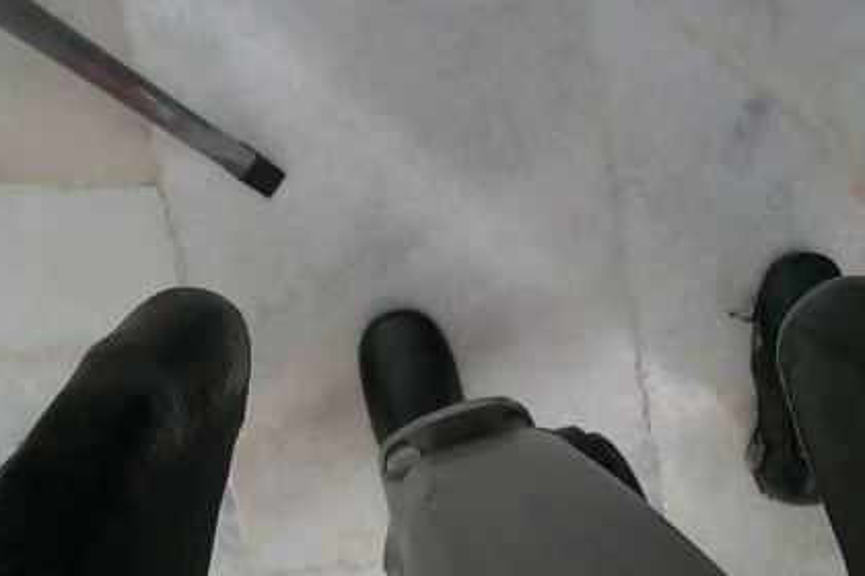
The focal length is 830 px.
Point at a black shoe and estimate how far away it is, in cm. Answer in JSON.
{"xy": [404, 356], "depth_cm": 56.7}
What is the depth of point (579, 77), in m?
0.581
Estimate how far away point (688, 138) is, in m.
0.594
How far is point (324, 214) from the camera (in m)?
0.572
